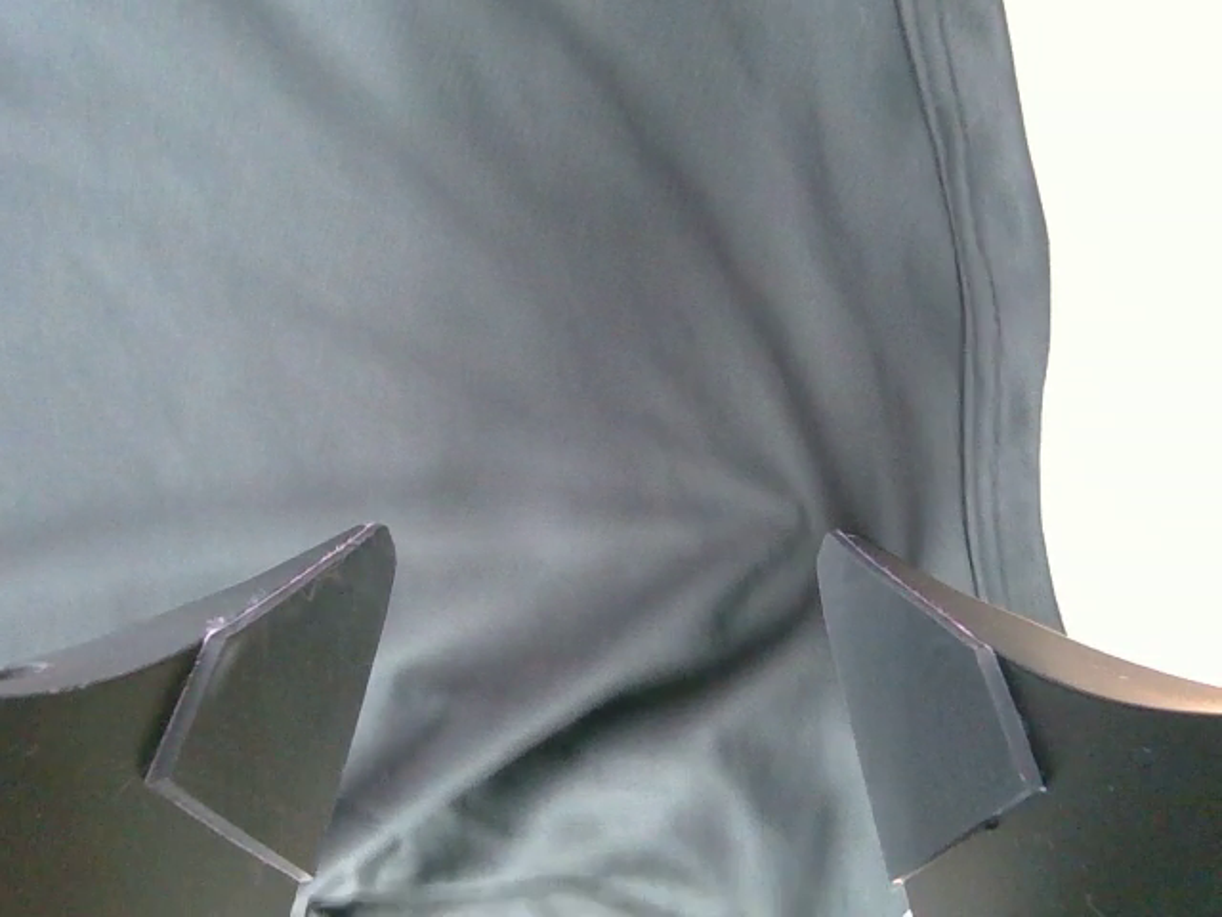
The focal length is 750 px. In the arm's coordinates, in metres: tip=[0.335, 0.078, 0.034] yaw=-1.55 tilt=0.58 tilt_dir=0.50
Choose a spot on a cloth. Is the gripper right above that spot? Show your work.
Cloth: pixel (613, 297)
Where the gripper would land: (628, 505)
Offset right in the image ~ -0.004 m
Offset up in the image ~ 0.046 m
Image right, in the arm's axes = (cos(yaw), sin(yaw)) = (cos(-1.55), sin(-1.55)) = (0.021, -1.000)
Image up, in the arm's axes = (-sin(yaw), cos(yaw)) = (1.000, 0.021)
Move = offset right * image right + offset up * image up = -0.004 * (0.021, -1.000) + 0.046 * (1.000, 0.021) = (0.046, 0.005) m
New position = tip + move = (0.335, 0.078) + (0.046, 0.005) = (0.381, 0.083) m
Length of the move = sqrt(0.046**2 + 0.005**2) = 0.046 m
Lined up (within 0.02 m)? 0.046 >= 0.02, so no
